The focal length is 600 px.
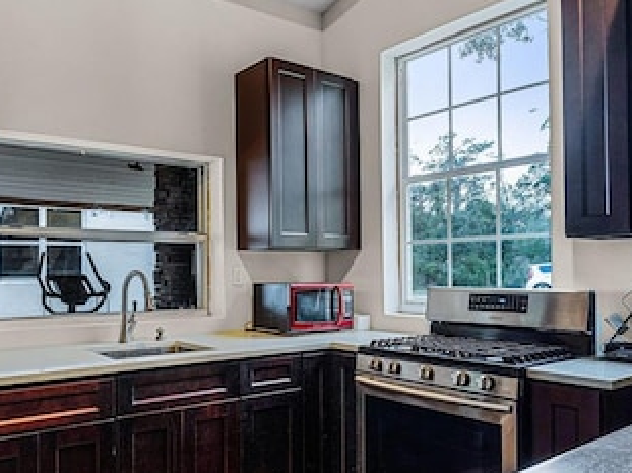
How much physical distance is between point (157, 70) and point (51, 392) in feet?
6.07

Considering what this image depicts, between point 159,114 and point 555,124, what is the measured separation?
1911 mm

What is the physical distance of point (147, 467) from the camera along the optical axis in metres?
2.27

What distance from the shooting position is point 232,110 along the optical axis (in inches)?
137

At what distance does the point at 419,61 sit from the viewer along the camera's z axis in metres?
3.66

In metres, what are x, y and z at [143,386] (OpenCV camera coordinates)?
(-0.69, 0.60, 2.27)

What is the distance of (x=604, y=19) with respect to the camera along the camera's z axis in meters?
2.47

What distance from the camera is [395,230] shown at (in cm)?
367

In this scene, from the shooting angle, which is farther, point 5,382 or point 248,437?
point 248,437

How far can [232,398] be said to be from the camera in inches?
101

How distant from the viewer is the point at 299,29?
3891 mm

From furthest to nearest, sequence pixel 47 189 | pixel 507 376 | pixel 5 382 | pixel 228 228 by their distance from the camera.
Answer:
pixel 228 228, pixel 47 189, pixel 507 376, pixel 5 382

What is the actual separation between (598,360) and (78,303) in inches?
90.1

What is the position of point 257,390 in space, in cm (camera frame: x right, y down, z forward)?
(-28, 70, 267)

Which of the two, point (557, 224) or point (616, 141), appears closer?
point (616, 141)

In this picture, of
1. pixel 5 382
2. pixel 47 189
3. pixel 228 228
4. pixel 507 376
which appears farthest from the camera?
pixel 228 228

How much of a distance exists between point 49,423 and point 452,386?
5.04ft

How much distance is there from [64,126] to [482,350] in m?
2.14

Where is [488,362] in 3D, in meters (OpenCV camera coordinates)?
(0.62, 0.47, 2.35)

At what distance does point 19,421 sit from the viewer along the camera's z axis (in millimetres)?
1916

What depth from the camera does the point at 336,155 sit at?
143 inches

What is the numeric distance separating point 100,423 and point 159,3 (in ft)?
7.29

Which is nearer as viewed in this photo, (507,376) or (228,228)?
(507,376)
